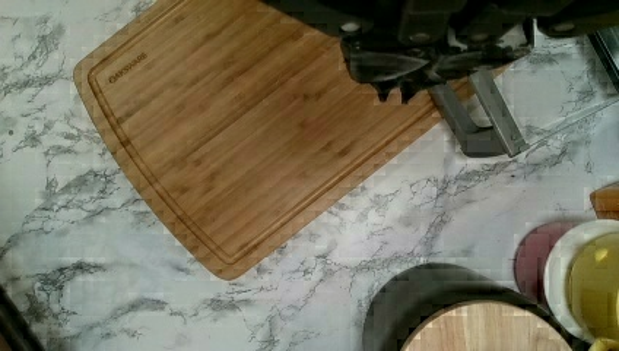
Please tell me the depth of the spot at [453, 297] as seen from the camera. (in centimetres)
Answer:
It's about 33.9 cm away.
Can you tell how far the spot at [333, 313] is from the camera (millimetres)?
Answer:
The spot at [333, 313] sits about 485 mm away.
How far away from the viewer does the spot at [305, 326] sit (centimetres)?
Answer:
It's about 48.5 cm away.
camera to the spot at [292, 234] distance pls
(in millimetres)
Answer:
About 478 mm from the camera.
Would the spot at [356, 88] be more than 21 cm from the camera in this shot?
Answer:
Yes.
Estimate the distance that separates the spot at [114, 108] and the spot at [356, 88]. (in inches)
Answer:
My estimate is 10.3 in.
